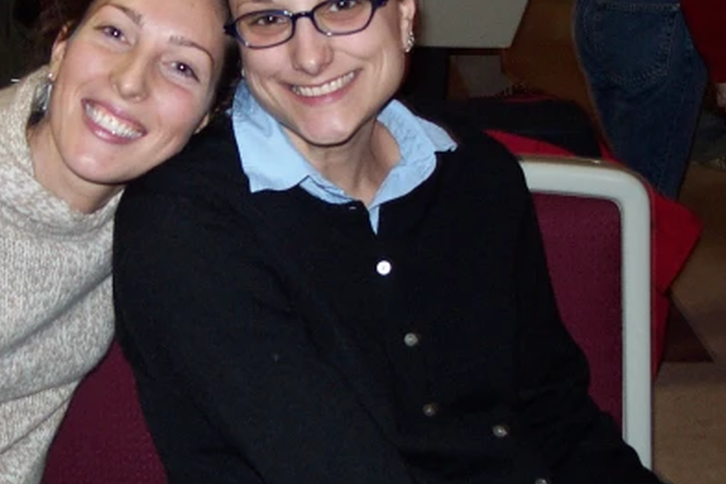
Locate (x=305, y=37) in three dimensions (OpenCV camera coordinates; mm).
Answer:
(-63, -223, 1235)

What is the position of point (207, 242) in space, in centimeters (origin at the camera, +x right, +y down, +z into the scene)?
(-16, 0, 113)

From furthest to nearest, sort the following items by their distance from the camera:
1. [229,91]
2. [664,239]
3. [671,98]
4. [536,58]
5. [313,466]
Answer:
[536,58]
[671,98]
[664,239]
[229,91]
[313,466]

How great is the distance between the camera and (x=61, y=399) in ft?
4.51

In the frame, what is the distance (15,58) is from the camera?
111 inches

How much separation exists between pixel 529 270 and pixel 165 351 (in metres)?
0.47

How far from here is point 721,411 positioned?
2.82m

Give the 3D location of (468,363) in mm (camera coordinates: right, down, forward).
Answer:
(118, 136, 1301)

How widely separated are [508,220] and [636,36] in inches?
53.2

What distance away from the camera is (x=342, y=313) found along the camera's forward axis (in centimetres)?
121

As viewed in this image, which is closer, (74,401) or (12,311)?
(12,311)

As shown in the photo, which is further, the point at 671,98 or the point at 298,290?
the point at 671,98

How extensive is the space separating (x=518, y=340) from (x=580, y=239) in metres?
0.18

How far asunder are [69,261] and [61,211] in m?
0.06

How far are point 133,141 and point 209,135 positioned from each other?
0.09 m

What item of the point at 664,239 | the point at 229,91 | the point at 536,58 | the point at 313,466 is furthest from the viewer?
the point at 536,58

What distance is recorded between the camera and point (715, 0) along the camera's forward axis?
93.1 inches

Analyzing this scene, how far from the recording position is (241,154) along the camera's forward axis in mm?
1220

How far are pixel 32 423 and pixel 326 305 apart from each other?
41 cm

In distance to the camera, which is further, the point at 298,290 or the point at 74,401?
the point at 74,401

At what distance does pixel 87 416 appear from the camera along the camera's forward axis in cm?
151

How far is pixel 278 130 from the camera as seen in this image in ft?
4.10

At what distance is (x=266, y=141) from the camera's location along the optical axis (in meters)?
1.23
